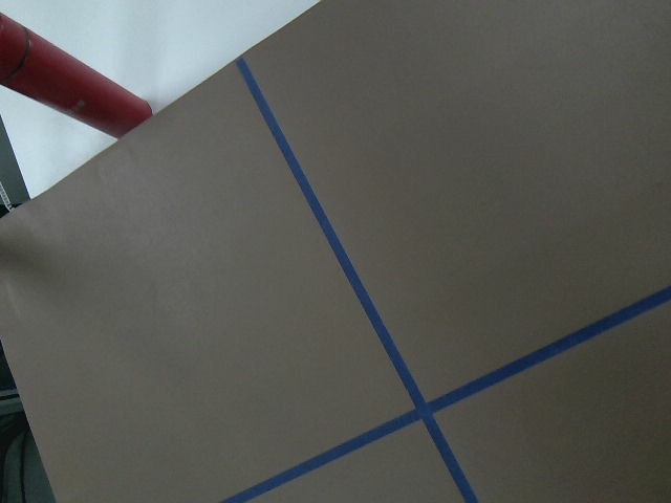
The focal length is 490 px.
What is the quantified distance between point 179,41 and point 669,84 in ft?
1.609

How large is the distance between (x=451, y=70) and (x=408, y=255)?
0.577 ft

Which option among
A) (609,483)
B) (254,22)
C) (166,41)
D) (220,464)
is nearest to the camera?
(609,483)

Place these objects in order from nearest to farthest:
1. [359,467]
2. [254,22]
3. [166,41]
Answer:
1. [359,467]
2. [254,22]
3. [166,41]

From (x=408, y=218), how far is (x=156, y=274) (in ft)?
0.878

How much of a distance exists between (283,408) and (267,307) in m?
0.096

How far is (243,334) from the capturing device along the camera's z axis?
1.566 ft

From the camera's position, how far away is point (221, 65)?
53.8 cm

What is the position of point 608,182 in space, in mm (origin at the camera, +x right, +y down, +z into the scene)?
(227, -59, 404)

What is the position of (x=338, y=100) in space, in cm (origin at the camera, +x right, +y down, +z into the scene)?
(0.3, -15.1, 47.8)

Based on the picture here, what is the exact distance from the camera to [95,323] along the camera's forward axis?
524 millimetres

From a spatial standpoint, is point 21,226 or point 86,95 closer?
point 86,95

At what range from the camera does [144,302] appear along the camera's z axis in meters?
0.511

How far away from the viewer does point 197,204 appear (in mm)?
506

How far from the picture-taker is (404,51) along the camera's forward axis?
465mm

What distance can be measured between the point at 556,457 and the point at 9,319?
58.3cm

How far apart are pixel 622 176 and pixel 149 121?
465mm

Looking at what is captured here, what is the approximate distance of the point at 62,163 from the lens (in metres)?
0.596

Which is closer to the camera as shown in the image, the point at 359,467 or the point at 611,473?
the point at 611,473

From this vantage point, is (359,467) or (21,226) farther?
(21,226)

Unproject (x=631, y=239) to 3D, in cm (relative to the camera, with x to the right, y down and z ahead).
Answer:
(24.1, -1.2, 39.5)

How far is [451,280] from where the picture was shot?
1.411ft

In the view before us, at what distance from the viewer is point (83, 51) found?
1.957ft
